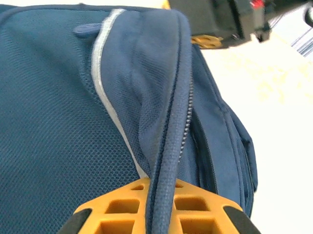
Estimate the camera's range to the spot at pixel (295, 169). Answer in a sentence.
=> The estimated depth of the spot at pixel (295, 169) from the camera is 30.4 centimetres.
Estimate the camera's range to the spot at pixel (246, 120). Answer in a sentence.
=> The estimated depth of the spot at pixel (246, 120) from the camera is 32.8 centimetres.
Estimate the camera's range to the spot at pixel (55, 56). Answer in a sentence.
=> The estimated depth of the spot at pixel (55, 56) from the camera is 15.0 centimetres.
Estimate the camera's range to the spot at pixel (40, 25). Answer in a sentence.
=> The estimated depth of the spot at pixel (40, 25) from the camera is 16.2 centimetres.
Estimate the camera's range to the spot at pixel (209, 207). Answer in a sentence.
=> The estimated depth of the spot at pixel (209, 207) from the camera is 6.3 centimetres.
Estimate the camera's range to the spot at pixel (197, 37). Answer in a sentence.
=> The estimated depth of the spot at pixel (197, 37) from the camera is 15.3 centimetres.
i need the depth for the spot at pixel (180, 129)
Answer in a sentence.
=> From the look of it, the spot at pixel (180, 129) is 6.5 centimetres from the camera.
